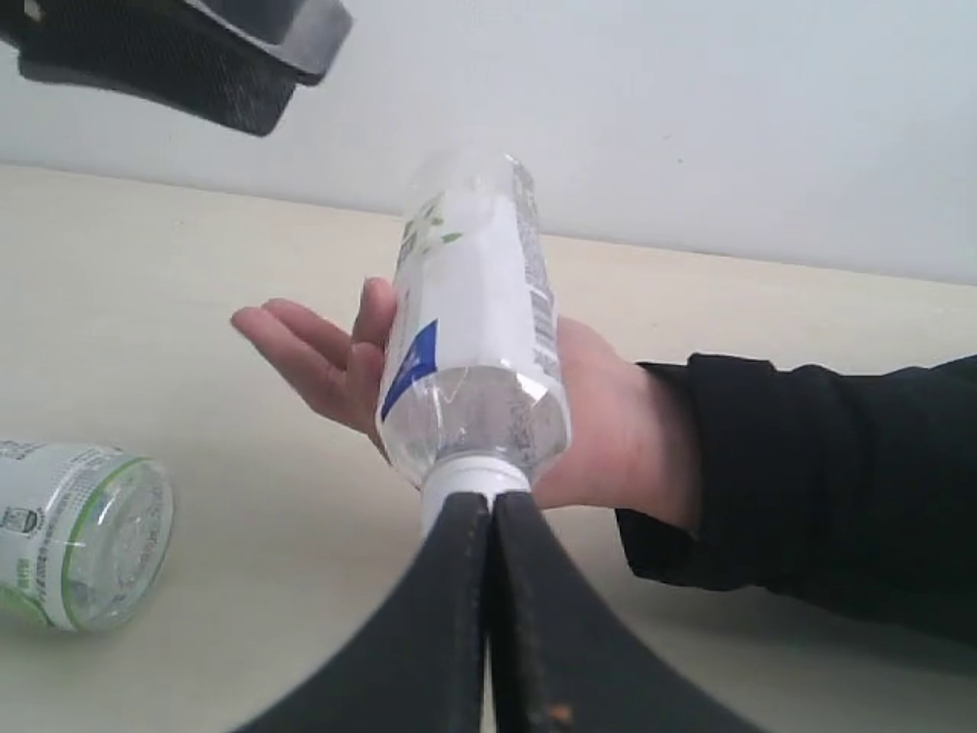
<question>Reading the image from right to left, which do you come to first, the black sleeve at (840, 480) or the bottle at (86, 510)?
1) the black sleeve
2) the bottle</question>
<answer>1) the black sleeve</answer>
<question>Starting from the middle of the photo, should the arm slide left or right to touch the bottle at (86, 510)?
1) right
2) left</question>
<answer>2) left</answer>
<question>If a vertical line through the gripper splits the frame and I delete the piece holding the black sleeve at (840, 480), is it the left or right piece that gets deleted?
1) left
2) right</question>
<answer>2) right</answer>
